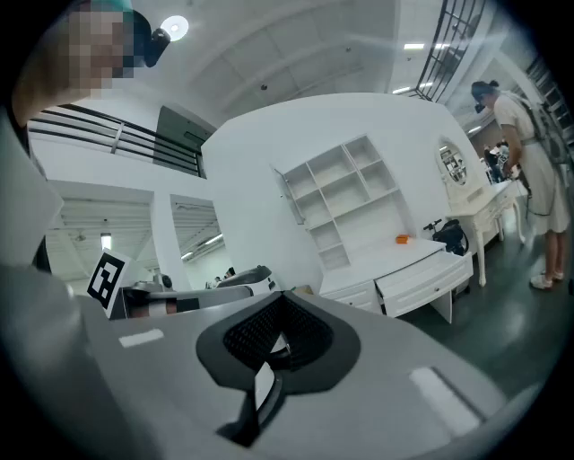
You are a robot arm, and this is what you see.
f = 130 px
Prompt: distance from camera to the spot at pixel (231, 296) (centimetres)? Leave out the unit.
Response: 11.4

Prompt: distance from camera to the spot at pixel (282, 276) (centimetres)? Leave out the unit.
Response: 165.3

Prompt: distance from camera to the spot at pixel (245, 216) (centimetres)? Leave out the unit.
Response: 181.6

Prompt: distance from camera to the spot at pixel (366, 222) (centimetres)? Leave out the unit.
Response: 131.1

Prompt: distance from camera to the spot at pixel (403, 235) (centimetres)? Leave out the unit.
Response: 108.0

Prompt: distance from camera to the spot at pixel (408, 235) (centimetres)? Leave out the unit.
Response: 101.7

